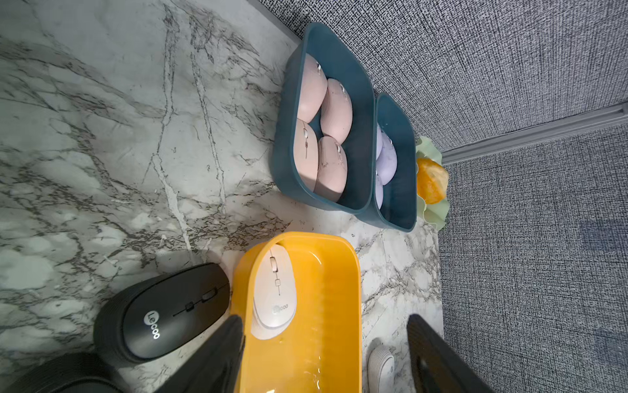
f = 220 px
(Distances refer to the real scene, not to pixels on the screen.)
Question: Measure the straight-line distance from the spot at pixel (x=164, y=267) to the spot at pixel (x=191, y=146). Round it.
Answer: approx. 0.11 metres

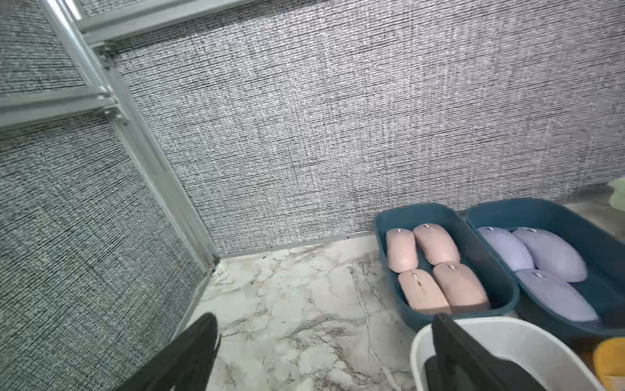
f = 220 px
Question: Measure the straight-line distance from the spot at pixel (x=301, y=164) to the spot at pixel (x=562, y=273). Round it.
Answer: approx. 0.46 metres

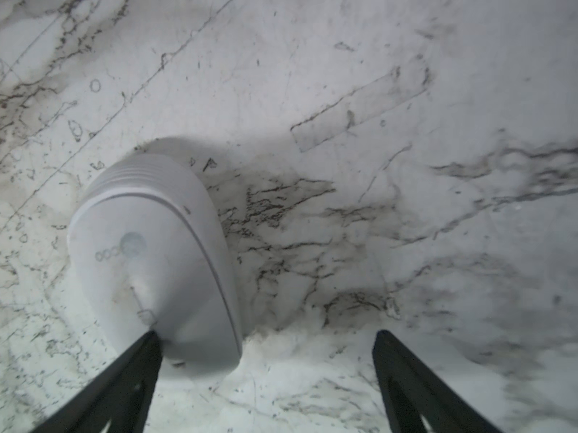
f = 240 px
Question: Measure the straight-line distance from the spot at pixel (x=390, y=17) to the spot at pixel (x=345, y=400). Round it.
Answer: approx. 0.15 metres

